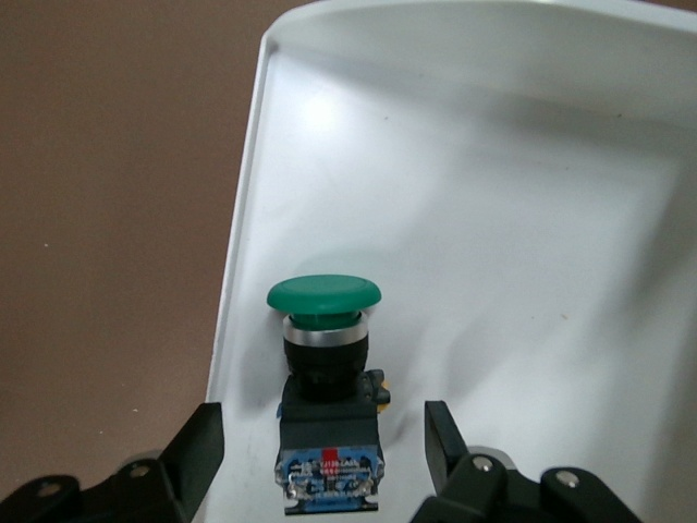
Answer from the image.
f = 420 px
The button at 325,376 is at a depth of 13.4 centimeters.
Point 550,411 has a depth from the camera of 19.4 centimeters.
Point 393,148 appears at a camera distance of 17.8 centimeters.
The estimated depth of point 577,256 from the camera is 18.6 centimeters.
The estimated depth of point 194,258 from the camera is 24.3 centimeters.
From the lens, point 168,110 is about 23.4 centimeters away.
